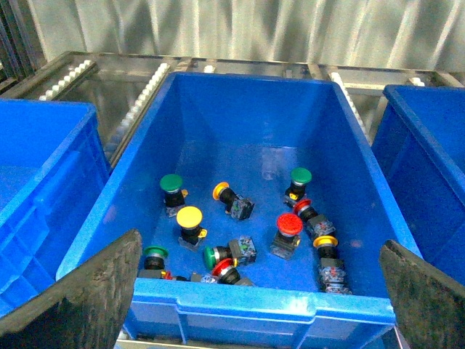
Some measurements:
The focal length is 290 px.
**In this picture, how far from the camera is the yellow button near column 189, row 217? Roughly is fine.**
45 centimeters

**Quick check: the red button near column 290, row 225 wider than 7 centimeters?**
no

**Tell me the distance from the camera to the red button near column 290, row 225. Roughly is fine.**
44 centimeters

